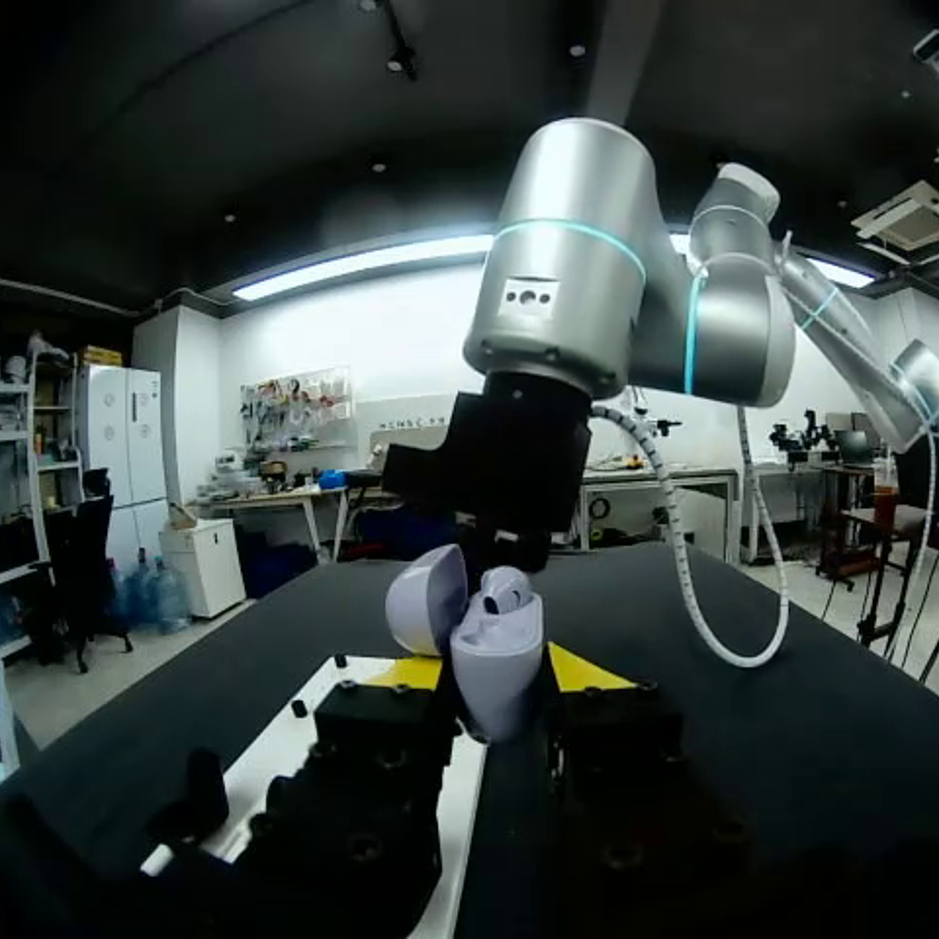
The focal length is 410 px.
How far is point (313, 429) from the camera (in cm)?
313.0
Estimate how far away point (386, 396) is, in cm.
313.6
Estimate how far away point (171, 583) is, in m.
1.92
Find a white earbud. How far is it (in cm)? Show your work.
Location: (503, 585)
Edges: (482, 592), (528, 586)
Size in pixels = √((528 - 482)² + (592 - 586)²) = 46 px
True size ≈ 1.4 cm
Distance from the camera = focal length × true size / size in pixels = 410 × 1.4 / 46 = 12.5 cm
